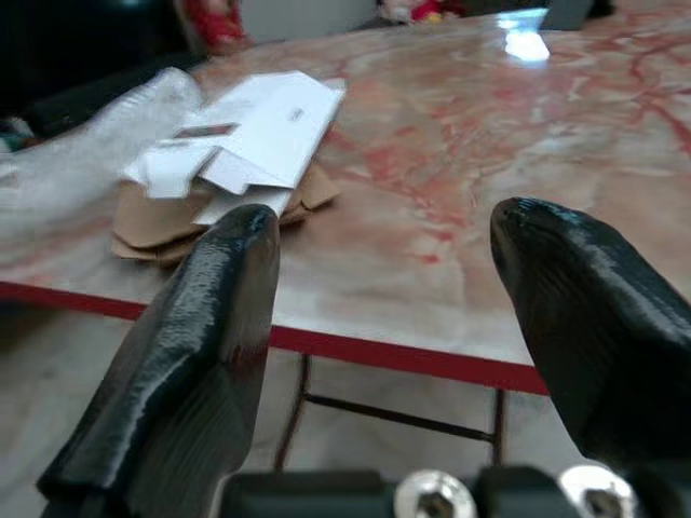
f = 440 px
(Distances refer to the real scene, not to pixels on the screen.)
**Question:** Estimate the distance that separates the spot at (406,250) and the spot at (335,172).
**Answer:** 13.1 cm

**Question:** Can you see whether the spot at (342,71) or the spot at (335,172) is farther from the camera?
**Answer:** the spot at (342,71)

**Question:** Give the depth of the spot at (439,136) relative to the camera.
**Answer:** 38.0 cm

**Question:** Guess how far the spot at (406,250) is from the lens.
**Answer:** 25.1 cm

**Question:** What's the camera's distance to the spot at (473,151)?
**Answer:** 34.3 cm

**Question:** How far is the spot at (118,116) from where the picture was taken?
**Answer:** 34.6 cm

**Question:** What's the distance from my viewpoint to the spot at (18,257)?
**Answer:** 33.0 cm

